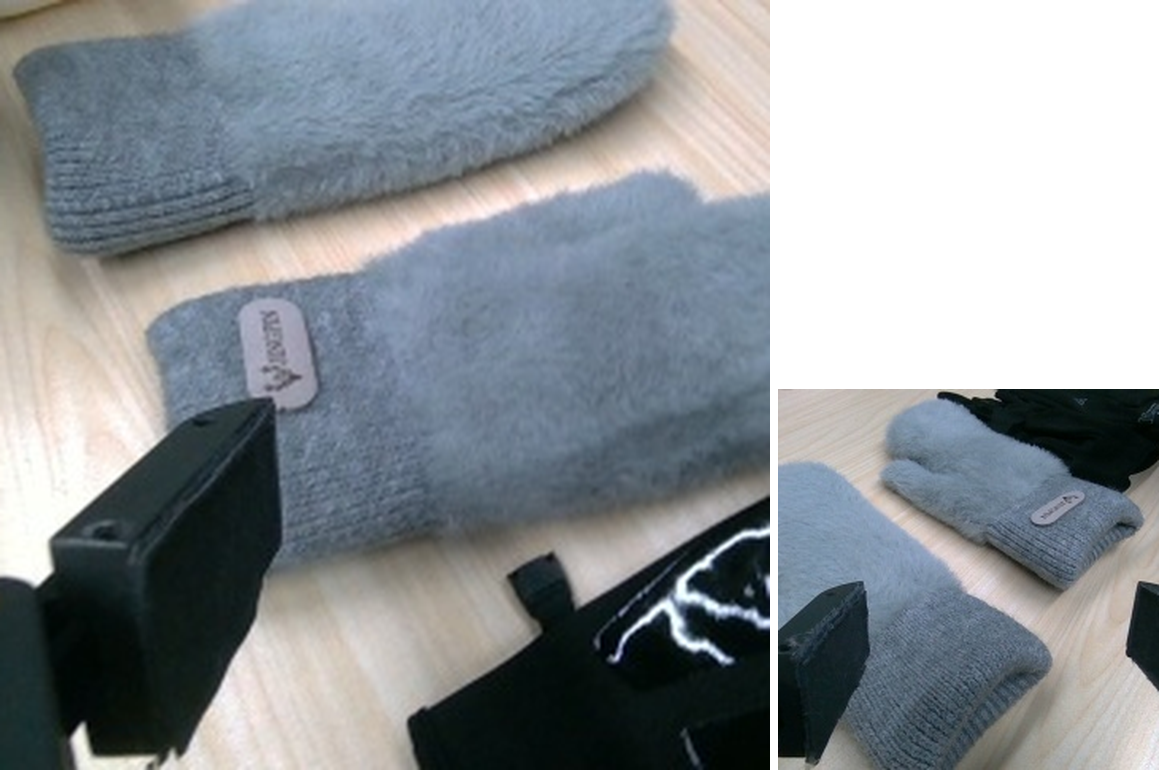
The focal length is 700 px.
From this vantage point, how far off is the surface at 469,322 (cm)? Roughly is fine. 18
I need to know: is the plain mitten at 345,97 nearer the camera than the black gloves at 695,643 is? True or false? false
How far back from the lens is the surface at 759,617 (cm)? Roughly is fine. 16
